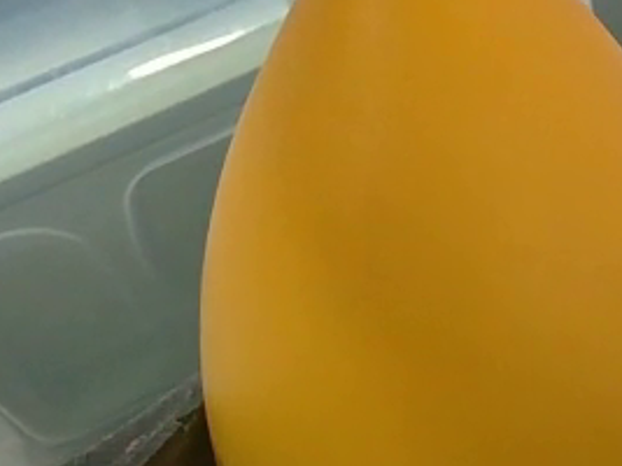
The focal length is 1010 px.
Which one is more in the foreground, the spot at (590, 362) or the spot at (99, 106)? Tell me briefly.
Going with the spot at (590, 362).

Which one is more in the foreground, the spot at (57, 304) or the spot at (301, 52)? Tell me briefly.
Going with the spot at (301, 52).

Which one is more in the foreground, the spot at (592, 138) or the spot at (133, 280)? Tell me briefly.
Going with the spot at (592, 138).

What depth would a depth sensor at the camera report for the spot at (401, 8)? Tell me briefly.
Maybe 9.8cm.

